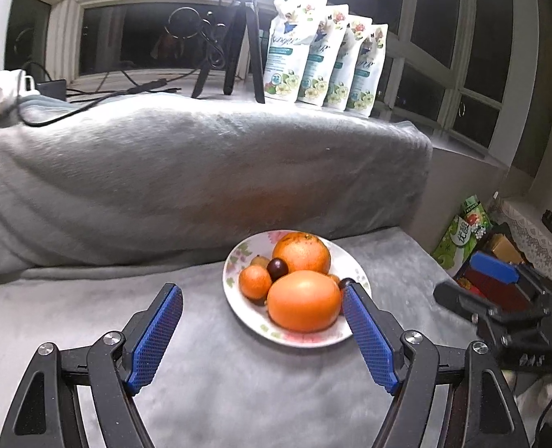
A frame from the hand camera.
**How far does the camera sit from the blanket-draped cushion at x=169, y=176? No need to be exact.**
9 inches

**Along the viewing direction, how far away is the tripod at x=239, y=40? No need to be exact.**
11 inches

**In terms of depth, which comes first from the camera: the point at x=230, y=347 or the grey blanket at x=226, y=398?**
the grey blanket at x=226, y=398

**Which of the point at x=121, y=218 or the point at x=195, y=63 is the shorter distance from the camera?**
the point at x=121, y=218

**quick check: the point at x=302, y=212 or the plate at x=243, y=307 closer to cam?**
the plate at x=243, y=307

